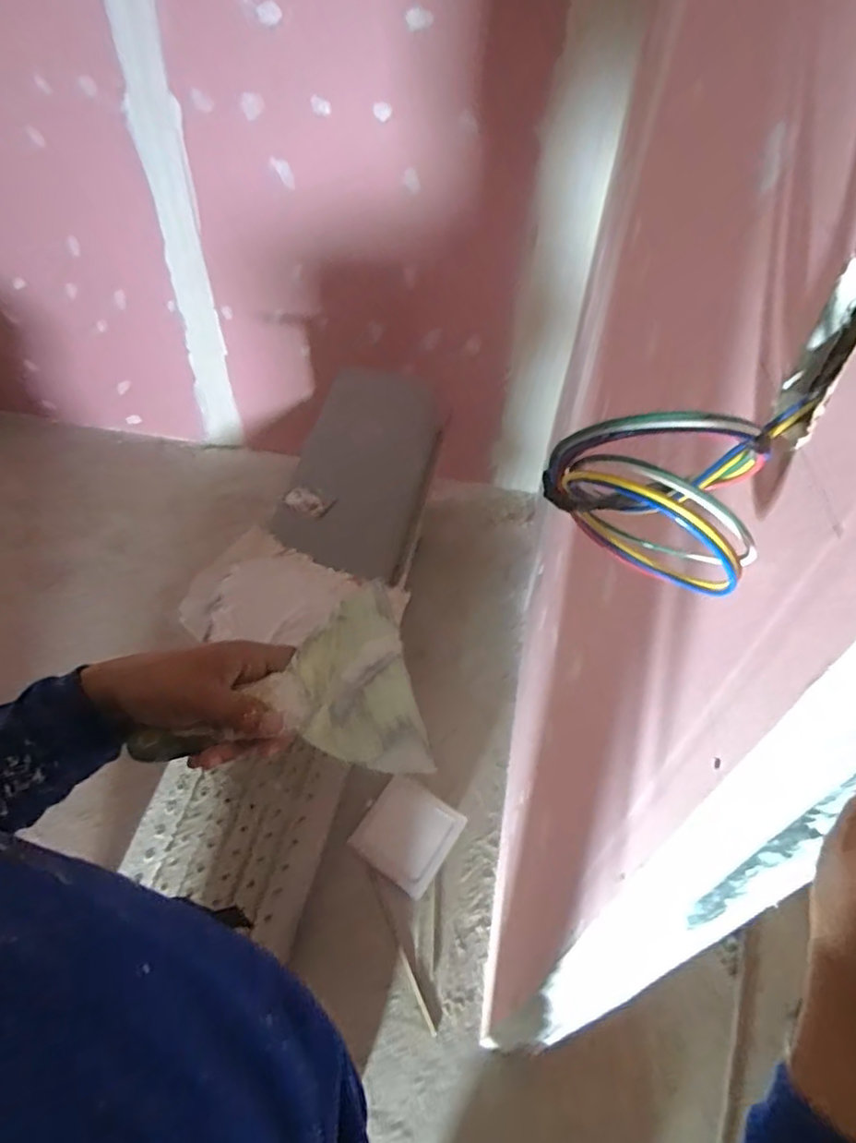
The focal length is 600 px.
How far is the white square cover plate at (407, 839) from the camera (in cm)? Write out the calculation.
Edge pixels: (435, 796), (381, 875)
Physical span ≈ 23.9 cm
Apparent span = √((435 - 381)² + (875 - 796)²) = 96 px
Depth = focal length × physical span / apparent span = 600 × 23.9 / 96 = 149.4 cm
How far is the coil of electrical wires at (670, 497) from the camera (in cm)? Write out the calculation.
Edge pixels: (543, 494), (814, 399)
Physical span ≈ 17.0 cm
Apparent span = √((814 - 543)² + (494 - 399)²) = 287 px
Depth = focal length × physical span / apparent span = 600 × 17.0 / 287 = 35.5 cm
